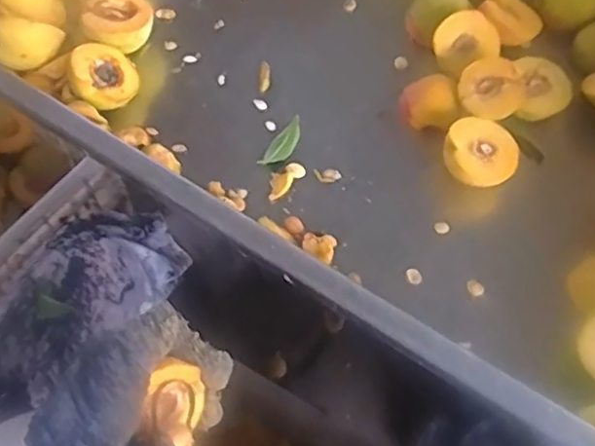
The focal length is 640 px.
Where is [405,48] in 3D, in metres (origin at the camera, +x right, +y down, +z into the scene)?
(0.101, -0.164, 0.615)

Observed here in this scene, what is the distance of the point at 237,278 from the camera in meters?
0.798

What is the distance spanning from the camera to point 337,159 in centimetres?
55.8

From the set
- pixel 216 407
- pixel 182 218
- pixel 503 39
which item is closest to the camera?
pixel 216 407

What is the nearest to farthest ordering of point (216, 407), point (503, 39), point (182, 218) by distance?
1. point (216, 407)
2. point (503, 39)
3. point (182, 218)

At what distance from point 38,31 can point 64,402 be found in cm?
34.9

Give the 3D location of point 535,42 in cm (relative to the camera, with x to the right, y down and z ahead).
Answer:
(22.3, -17.0, 62.2)

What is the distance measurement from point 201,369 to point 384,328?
0.424 ft

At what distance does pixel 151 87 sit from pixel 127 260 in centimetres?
17.4

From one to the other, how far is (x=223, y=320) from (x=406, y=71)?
0.398 m

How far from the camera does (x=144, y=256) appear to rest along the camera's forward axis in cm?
57.2

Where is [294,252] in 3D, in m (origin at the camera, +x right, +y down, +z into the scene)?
(-0.003, 0.022, 0.452)

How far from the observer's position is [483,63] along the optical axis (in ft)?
1.834

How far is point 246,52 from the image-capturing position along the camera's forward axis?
2.019ft

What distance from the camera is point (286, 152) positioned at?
55.3 cm

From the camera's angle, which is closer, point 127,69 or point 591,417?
point 591,417

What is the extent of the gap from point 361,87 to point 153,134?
0.196 m

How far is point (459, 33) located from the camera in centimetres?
58.1

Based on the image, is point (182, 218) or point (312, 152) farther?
point (182, 218)

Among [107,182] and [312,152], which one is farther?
[107,182]

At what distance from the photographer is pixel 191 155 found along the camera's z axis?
56.2 centimetres

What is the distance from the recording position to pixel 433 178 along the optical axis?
54.8cm

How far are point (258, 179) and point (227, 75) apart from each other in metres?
0.121
